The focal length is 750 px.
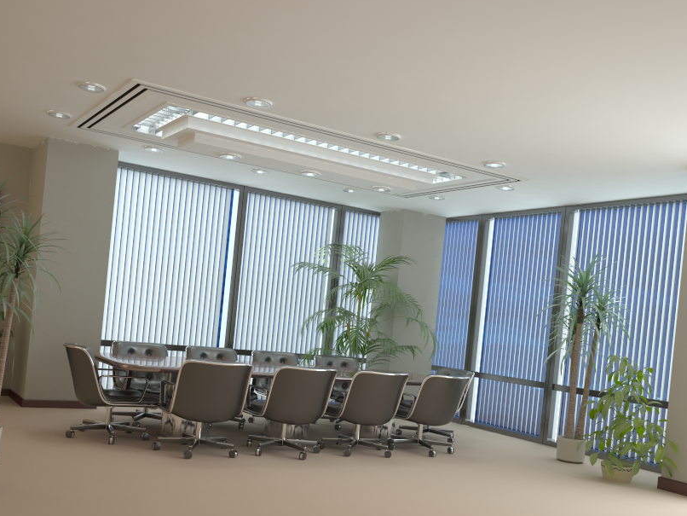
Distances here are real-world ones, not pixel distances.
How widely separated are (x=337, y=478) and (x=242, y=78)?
10.7ft

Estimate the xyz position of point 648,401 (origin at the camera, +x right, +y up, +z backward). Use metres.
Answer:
(3.38, -1.59, -8.34)

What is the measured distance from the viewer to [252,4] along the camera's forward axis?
4.43 m

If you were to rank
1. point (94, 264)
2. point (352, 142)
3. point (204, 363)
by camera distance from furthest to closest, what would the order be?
point (94, 264) > point (352, 142) > point (204, 363)

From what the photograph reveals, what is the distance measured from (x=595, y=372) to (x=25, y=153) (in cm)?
726

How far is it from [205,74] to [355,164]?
8.47 ft

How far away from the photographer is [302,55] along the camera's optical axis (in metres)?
5.18

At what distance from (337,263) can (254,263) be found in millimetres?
1302

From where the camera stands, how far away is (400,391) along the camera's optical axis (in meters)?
7.41

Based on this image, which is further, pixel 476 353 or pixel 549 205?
pixel 476 353

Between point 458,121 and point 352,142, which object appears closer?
point 458,121

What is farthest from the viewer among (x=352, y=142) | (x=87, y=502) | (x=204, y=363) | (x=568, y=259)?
(x=568, y=259)

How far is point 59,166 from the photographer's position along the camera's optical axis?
852 cm

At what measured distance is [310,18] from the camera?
4549mm

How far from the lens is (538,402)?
974cm

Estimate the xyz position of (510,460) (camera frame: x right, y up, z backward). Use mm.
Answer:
(1784, -2160, -7934)

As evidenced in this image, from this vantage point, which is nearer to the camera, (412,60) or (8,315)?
(8,315)

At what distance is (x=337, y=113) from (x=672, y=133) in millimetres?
2698

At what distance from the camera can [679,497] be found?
6.77 metres

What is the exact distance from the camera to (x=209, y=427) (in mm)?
7339

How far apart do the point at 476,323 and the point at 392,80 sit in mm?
5944

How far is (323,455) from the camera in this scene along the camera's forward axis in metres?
7.06

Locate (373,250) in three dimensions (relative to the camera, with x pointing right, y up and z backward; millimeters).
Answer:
(467, 112, -11756)
